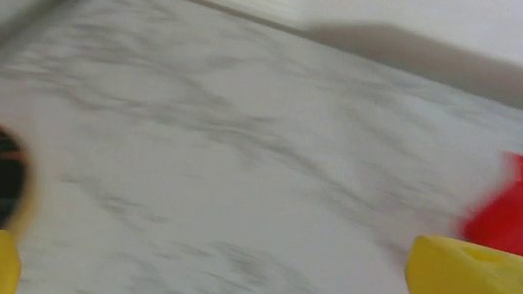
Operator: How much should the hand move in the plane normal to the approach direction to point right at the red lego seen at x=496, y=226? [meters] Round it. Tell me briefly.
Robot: You'd move 0.22 meters right and 0.13 meters down.
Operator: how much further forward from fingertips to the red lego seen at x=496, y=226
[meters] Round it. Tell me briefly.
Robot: I'd say 0.15 meters.
